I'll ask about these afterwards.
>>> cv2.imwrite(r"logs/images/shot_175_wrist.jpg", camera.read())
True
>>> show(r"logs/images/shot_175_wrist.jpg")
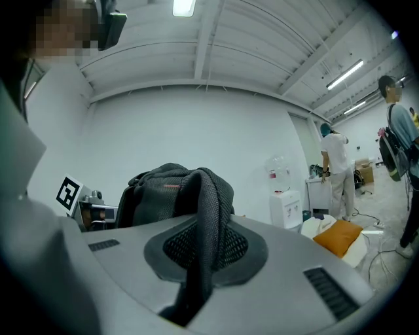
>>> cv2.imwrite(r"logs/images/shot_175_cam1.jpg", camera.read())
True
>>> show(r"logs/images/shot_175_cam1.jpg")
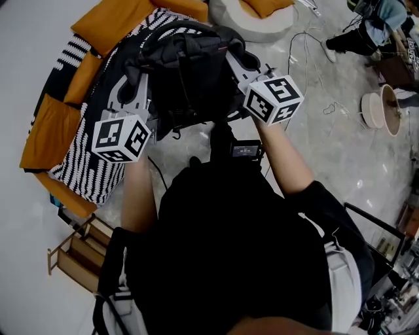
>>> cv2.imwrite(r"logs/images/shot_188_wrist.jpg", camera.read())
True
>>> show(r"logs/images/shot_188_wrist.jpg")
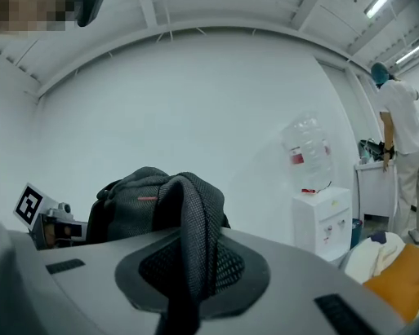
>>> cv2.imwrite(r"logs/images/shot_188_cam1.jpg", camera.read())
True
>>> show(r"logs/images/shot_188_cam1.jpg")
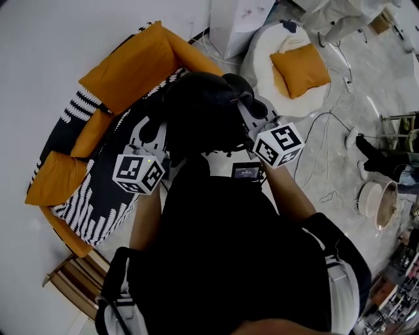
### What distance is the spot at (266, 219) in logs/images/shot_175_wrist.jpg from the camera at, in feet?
It's about 3.9 feet away.

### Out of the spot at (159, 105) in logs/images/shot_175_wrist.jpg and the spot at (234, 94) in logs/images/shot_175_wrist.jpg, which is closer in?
I'd say the spot at (159, 105) in logs/images/shot_175_wrist.jpg.

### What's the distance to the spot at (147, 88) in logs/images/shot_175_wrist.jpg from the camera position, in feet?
The camera is 4.1 feet from the spot at (147, 88) in logs/images/shot_175_wrist.jpg.

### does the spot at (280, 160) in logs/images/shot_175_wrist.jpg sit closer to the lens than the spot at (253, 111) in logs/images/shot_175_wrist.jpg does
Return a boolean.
true

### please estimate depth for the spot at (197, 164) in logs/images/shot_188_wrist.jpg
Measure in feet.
Roughly 2.8 feet from the viewpoint.

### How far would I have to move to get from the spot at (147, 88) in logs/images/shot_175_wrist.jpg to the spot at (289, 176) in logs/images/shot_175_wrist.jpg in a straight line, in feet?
Estimated: 8.2 feet.

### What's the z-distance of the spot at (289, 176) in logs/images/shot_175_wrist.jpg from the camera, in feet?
Roughly 3.3 feet from the viewpoint.

